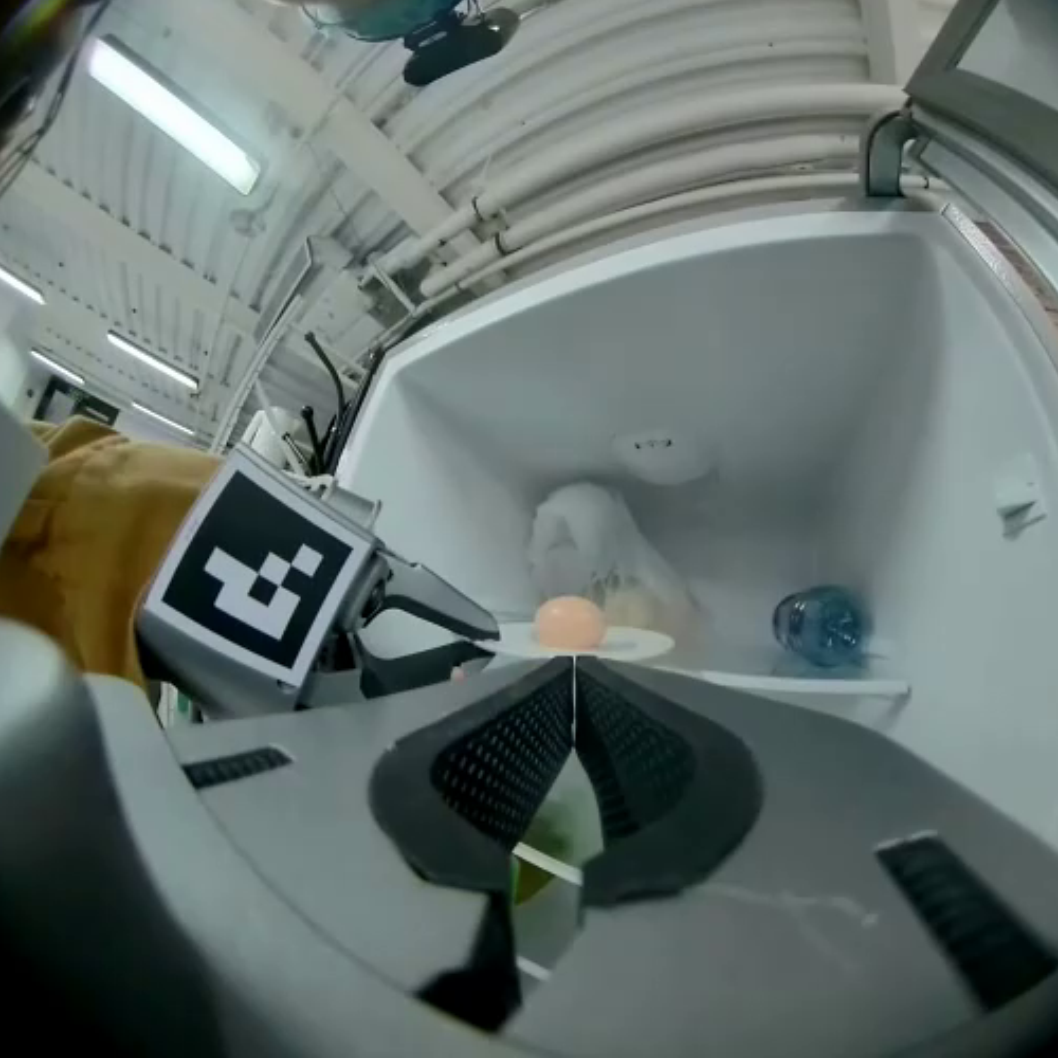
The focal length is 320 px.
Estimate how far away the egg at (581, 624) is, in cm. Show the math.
Physical size ≈ 5.2 cm
Opposite edges: (536, 624), (606, 624)
Size in the image = 606 − 536 = 70 px
Depth = focal length × physical size ÷ size in the image = 320 × 5.2 ÷ 70 = 23.8 cm
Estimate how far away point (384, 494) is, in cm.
27.5
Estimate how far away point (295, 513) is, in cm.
8.4
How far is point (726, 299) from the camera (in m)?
0.163
